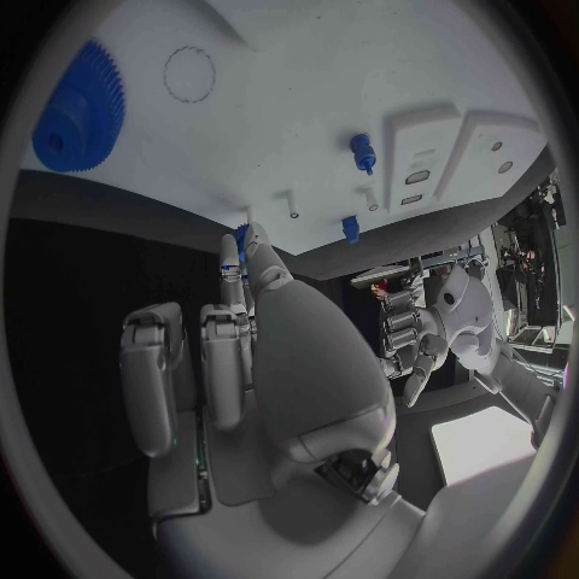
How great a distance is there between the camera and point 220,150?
80 mm

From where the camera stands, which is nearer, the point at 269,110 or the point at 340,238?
the point at 269,110

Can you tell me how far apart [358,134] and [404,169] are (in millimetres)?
53

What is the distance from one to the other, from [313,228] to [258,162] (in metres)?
0.12

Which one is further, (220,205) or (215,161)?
(220,205)

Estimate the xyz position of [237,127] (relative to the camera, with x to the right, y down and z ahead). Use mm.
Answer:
(-26, -71, 69)

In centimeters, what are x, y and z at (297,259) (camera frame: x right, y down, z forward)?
(2.7, -5.2, 35.1)

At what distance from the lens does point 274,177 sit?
0.11 meters

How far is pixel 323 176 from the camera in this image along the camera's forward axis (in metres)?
0.12

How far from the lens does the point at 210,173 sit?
0.10m

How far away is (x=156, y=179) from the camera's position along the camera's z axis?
0.08 m

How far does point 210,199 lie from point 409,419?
3042 mm

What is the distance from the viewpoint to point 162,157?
0.07m

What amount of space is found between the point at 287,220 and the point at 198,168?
0.357ft

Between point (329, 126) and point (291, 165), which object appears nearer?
point (329, 126)

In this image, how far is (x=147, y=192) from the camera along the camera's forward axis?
8.9 centimetres

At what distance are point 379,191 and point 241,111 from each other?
0.14m

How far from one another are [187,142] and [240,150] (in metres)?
0.03

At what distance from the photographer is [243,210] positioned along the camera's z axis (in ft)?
0.48

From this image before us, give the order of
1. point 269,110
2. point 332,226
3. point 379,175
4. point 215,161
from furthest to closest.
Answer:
point 332,226 > point 379,175 > point 215,161 > point 269,110

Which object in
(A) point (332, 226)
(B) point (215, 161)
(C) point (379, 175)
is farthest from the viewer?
(A) point (332, 226)

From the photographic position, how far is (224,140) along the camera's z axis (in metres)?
0.07

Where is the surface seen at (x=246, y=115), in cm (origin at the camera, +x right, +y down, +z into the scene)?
(-2.0, -7.2, 6.4)
